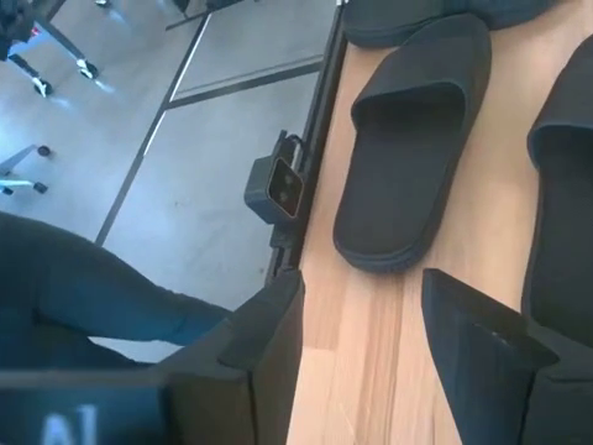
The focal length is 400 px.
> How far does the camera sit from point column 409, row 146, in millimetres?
319 mm.
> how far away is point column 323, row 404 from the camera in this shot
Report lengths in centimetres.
28.1 cm.
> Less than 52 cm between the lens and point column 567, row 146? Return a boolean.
True
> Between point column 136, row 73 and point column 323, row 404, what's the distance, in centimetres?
306.9 cm.
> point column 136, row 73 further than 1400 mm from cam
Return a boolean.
True
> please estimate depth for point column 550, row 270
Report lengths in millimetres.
223 mm.
